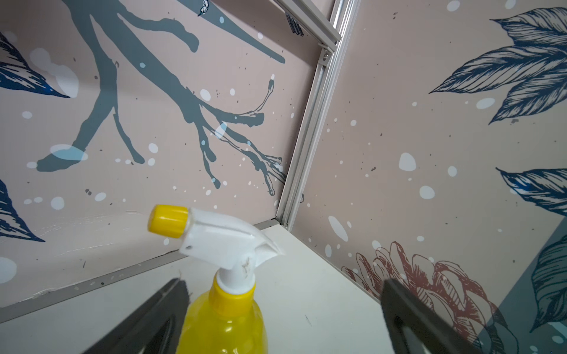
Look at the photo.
Q: Does the TCP fall short of the bottle located at column 223, row 325 after 27 mm along its heading?
A: No B: Yes
A: A
Q: Which horizontal and vertical shift centers the end effector on the bottle located at column 223, row 325?
A: right: 41 mm and down: 53 mm B: left: 41 mm and up: 53 mm C: left: 41 mm and down: 53 mm D: right: 41 mm and up: 53 mm
A: C
